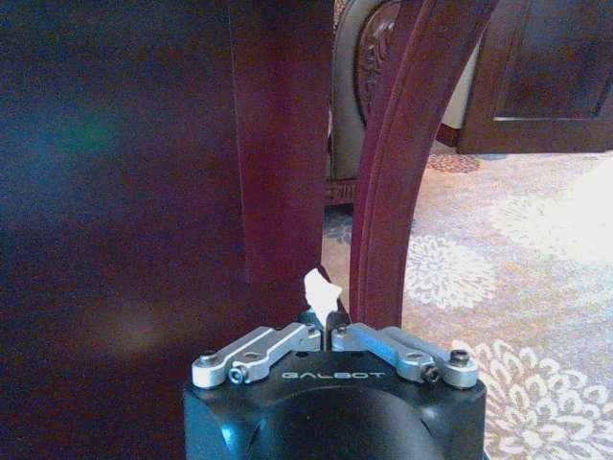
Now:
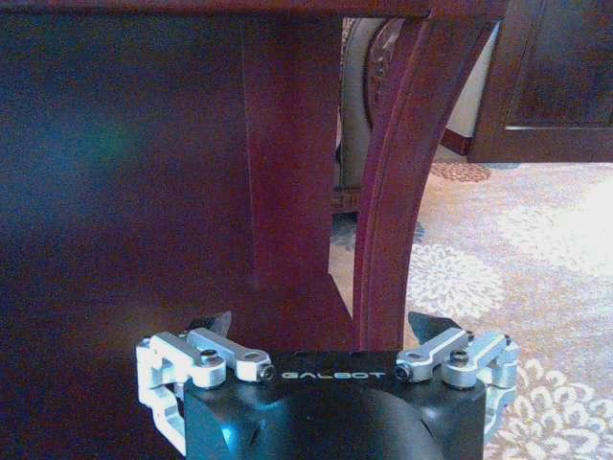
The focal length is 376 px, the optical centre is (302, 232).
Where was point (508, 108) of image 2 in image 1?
[496, 99]
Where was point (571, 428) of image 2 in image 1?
[566, 415]
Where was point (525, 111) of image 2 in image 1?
[513, 102]
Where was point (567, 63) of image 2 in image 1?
[554, 54]
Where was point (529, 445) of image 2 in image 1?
[525, 433]
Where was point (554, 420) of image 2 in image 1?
[549, 407]
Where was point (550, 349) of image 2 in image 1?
[543, 337]
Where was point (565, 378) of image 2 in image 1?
[559, 365]
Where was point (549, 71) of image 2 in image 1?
[536, 61]
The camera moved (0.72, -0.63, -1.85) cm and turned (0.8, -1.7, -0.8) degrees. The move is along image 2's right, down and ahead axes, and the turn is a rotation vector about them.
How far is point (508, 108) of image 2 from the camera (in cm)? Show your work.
Match in image 1: (496, 99)
Lens distortion: small
With the camera's turn undone = (496, 99) rotated by (-0.8, 1.7, 0.8) degrees = (511, 106)
Parallax in x = 511 - 508 = 3 px, too small to triangulate
Estimated depth ≈ 170.8 cm
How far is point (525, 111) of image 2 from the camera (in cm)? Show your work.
Match in image 1: (513, 102)
Lens distortion: small
With the camera's turn undone = (513, 102) rotated by (-0.8, 1.7, 0.8) degrees = (529, 109)
Parallax in x = 529 - 525 = 4 px, too small to triangulate
Estimated depth ≈ 171.7 cm
